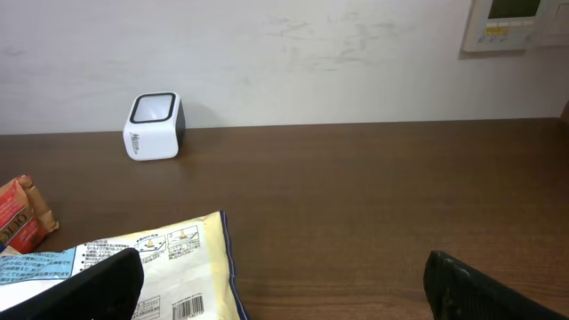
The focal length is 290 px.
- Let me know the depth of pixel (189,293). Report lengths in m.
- The depth is 0.243 m.
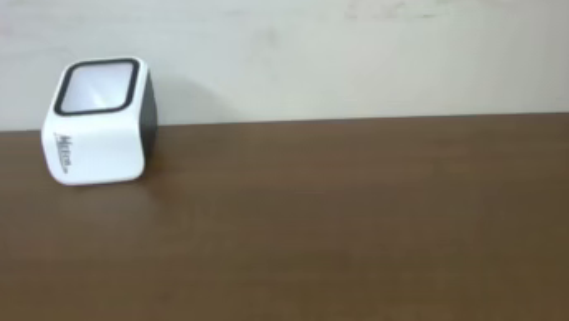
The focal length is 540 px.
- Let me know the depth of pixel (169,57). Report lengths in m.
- The depth is 0.628 m.
